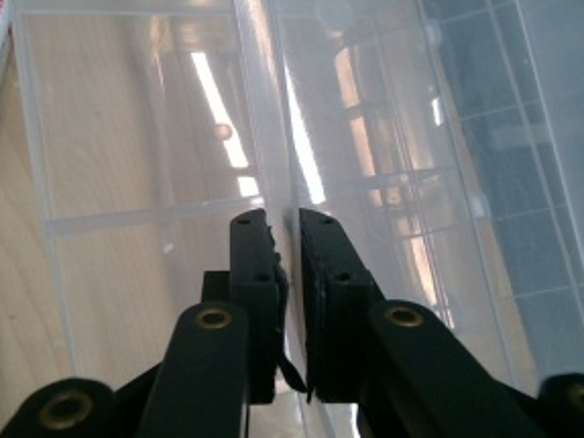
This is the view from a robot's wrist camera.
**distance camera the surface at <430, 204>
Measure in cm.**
36.4 cm

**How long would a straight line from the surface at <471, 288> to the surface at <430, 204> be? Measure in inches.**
2.9 in

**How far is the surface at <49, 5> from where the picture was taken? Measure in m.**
0.272 m

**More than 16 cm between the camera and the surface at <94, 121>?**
yes

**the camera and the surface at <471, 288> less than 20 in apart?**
yes

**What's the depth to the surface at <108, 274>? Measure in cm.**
26.2 cm

